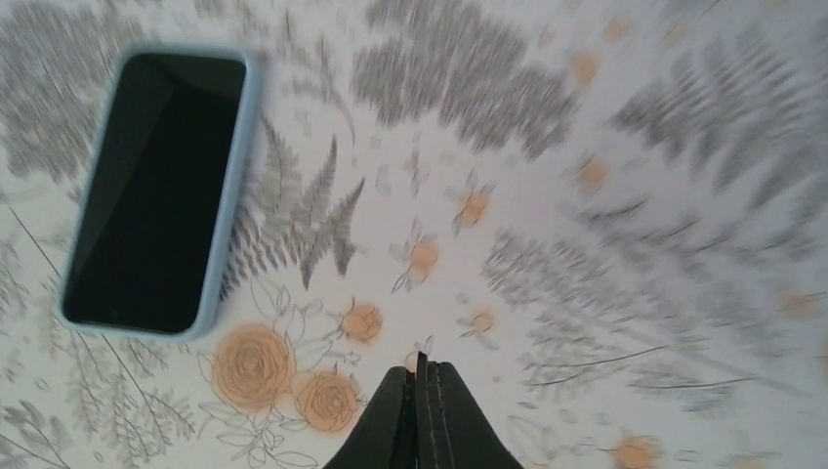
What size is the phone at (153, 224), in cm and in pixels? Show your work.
Physical size ≈ 14.9 cm
Opposite edges: (131, 335), (189, 46)
Apparent size = √((189 − 131)² + (335 − 46)²) = 295 px
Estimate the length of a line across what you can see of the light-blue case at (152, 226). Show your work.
Physical size ≈ 15.0 cm
Opposite edges: (130, 336), (189, 45)
Apparent size = √((189 − 130)² + (336 − 45)²) = 297 px
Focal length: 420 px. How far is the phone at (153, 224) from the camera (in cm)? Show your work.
Distance from the camera = focal length × physical size / apparent size = 420 × 14.9 / 295 = 21.2 cm
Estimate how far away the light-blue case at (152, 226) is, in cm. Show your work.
Distance from the camera = focal length × physical size / apparent size = 420 × 15.0 / 297 = 21.2 cm
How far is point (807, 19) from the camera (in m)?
0.22
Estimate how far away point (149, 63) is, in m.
0.22
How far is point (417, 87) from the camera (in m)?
0.22
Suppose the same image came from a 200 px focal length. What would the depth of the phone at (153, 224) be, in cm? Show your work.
Distance from the camera = focal length × physical size / apparent size = 200 × 14.9 / 295 = 10.1 cm
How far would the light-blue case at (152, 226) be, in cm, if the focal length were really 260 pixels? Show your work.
Distance from the camera = focal length × physical size / apparent size = 260 × 15.0 / 297 = 13.1 cm
